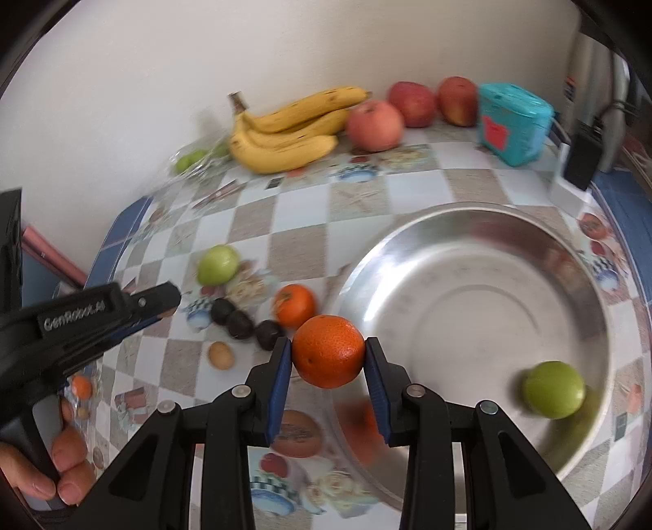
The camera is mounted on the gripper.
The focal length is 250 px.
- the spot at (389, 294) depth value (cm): 20
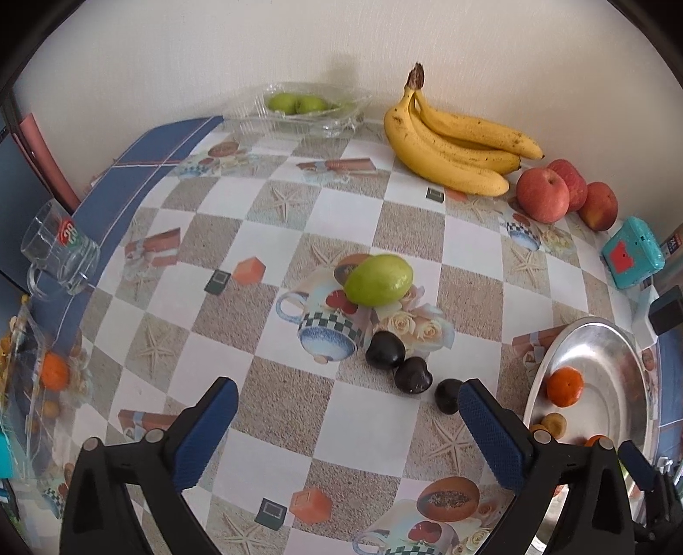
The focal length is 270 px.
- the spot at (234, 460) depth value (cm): 15
